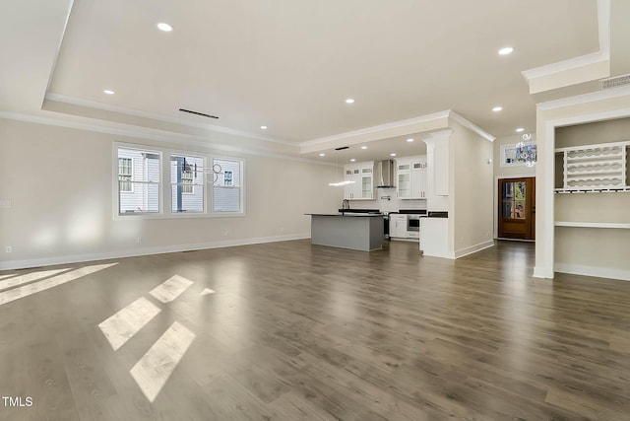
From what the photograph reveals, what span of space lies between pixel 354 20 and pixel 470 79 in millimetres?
2389

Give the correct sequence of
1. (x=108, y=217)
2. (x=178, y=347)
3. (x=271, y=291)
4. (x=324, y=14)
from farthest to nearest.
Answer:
(x=108, y=217)
(x=271, y=291)
(x=324, y=14)
(x=178, y=347)

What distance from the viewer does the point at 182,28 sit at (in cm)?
322

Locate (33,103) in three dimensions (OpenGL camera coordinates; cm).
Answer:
(-458, 175, -486)

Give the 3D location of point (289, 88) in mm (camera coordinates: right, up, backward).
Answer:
(-413, 2008, -4914)

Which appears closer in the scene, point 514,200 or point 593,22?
point 593,22

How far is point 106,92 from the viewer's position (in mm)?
5078

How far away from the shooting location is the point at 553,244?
4742 mm

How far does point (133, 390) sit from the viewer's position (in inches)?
71.5

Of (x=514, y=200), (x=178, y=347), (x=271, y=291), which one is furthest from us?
(x=514, y=200)

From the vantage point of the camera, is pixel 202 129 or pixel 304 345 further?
pixel 202 129

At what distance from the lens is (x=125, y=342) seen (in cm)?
248

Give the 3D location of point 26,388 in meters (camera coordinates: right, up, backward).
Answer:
(-1.79, -1.10, -1.85)

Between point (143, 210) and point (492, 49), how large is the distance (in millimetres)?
7304

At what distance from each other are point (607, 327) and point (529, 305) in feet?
2.25

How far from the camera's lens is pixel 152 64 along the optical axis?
13.4 feet

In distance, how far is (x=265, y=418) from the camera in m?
1.58

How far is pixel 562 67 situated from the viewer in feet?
13.3

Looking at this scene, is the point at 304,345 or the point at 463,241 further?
the point at 463,241

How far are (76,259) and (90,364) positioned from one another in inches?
196

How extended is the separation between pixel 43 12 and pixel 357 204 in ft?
33.5

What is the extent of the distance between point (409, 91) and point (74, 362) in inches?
211

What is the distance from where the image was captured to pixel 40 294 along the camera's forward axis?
3840 mm
